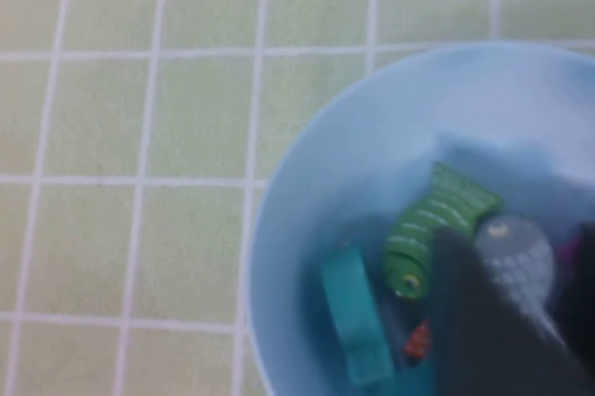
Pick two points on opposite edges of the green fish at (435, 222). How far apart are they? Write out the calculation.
Real span: about 4.0 cm
Endpoints: (386, 280), (471, 181)
Span in the image = sqrt((471 - 386)^2 + (280 - 181)^2) = 130 px
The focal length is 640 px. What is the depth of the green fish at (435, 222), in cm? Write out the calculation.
Distance = focal length * real span / span in the image = 640 * 4.0 / 130 = 19.7 cm
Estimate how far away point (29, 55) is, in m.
0.264
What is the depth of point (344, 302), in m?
0.188
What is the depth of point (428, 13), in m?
0.233
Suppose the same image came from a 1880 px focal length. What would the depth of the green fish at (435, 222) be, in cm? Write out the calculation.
Distance = focal length * real span / span in the image = 1880 * 4.0 / 130 = 57.8 cm
